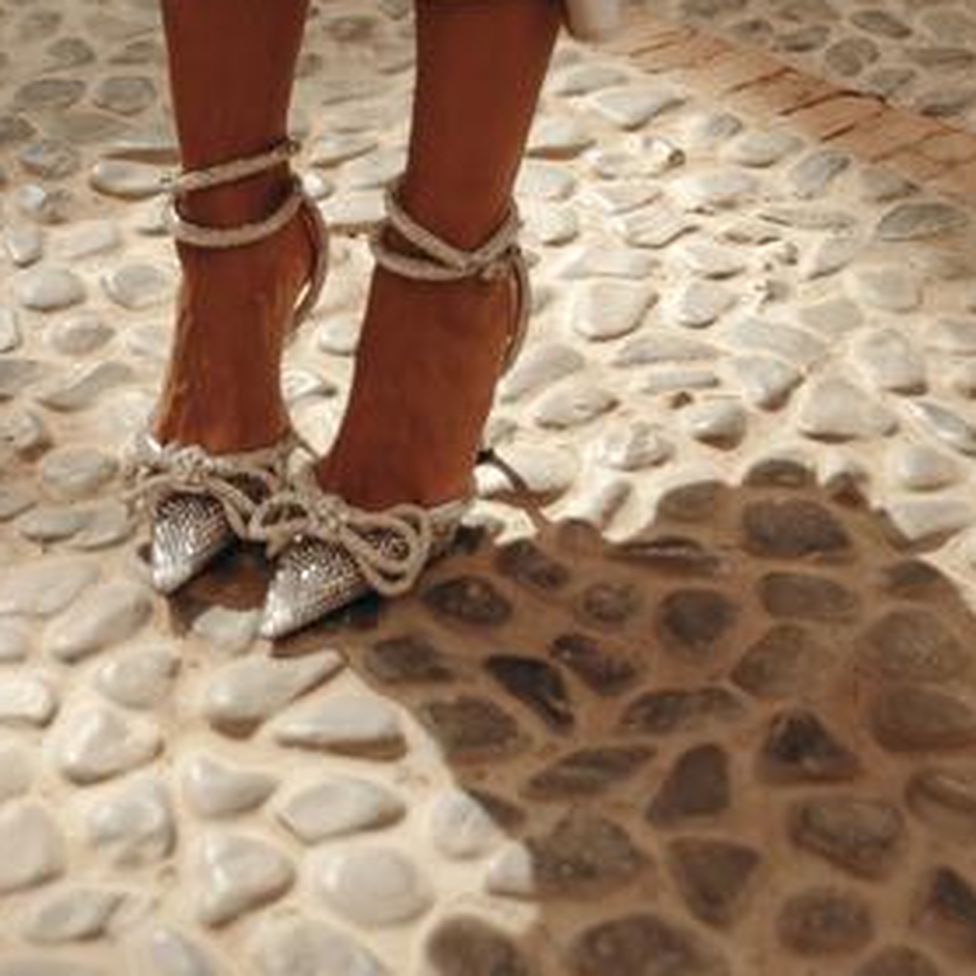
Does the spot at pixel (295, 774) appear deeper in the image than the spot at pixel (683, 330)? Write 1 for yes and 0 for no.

0

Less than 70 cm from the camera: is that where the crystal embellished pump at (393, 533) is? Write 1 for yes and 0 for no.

0

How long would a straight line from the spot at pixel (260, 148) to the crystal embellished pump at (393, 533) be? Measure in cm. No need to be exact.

20 cm

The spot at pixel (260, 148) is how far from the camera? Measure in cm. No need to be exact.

175 cm

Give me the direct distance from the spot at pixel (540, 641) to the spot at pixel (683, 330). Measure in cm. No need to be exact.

29 cm

